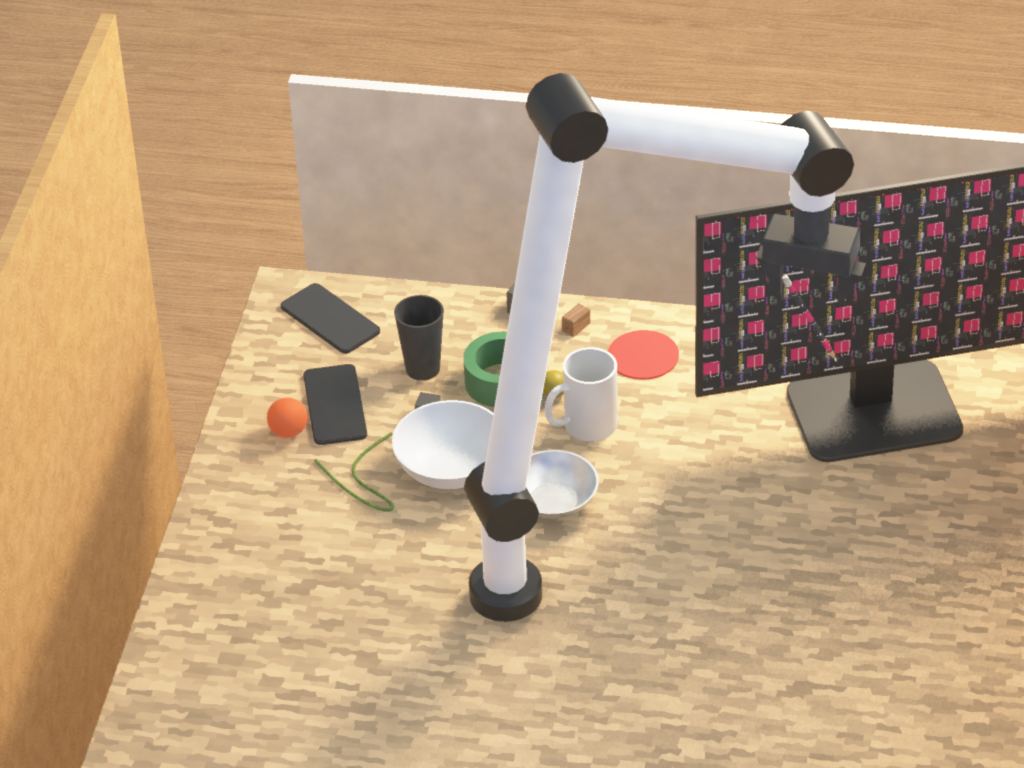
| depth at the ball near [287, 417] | 471 cm. |
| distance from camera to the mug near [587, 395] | 466 cm. |
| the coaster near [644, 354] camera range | 485 cm. |
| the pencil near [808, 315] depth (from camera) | 437 cm. |
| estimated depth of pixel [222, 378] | 484 cm. |
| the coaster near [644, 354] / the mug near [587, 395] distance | 21 cm. |
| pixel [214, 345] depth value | 608 cm. |
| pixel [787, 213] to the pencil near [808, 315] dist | 16 cm. |
